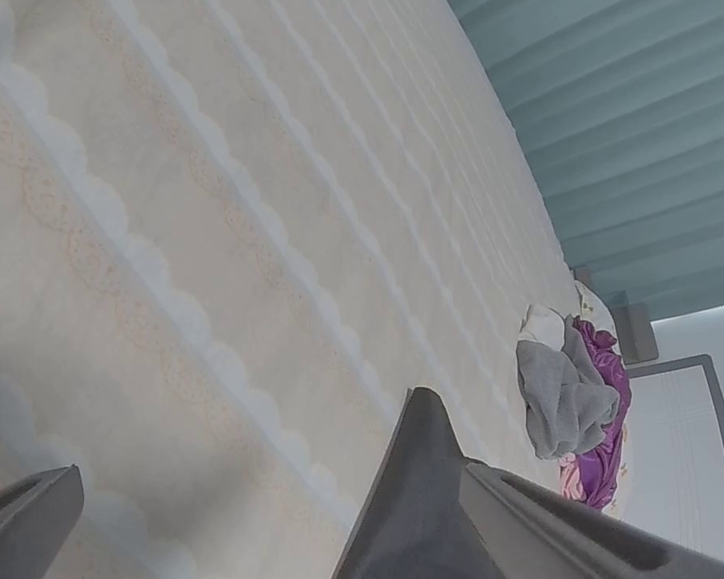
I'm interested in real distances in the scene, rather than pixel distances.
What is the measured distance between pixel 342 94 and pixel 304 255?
170 mm

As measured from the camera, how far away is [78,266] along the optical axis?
0.13 m

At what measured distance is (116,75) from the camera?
153 mm

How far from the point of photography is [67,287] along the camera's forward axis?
12.1 centimetres

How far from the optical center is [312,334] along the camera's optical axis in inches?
8.89

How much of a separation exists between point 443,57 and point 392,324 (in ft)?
2.02

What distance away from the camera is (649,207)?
4.938 feet

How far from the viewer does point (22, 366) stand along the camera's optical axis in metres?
0.10

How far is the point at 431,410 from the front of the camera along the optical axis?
0.29 meters

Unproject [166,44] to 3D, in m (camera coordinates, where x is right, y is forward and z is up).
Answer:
(-0.099, 0.182, 0.132)

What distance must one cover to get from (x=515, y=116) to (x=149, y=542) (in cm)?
169.7

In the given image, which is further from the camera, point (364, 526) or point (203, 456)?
point (364, 526)

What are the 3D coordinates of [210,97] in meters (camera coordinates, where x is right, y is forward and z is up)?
(-0.079, 0.201, 0.105)

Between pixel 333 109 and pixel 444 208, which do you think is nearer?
pixel 333 109

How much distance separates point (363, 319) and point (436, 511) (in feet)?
0.46

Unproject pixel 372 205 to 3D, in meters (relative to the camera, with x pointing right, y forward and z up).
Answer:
(0.009, 0.316, 0.064)

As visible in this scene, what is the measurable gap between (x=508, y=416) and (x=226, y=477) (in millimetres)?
397

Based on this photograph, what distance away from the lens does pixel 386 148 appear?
36.8 cm

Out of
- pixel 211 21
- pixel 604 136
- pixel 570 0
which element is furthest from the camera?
pixel 604 136

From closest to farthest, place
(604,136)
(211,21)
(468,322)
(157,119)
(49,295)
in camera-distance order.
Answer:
(49,295) < (157,119) < (211,21) < (468,322) < (604,136)

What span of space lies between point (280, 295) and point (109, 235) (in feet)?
0.31

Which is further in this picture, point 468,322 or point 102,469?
point 468,322

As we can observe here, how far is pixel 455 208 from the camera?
0.49 meters
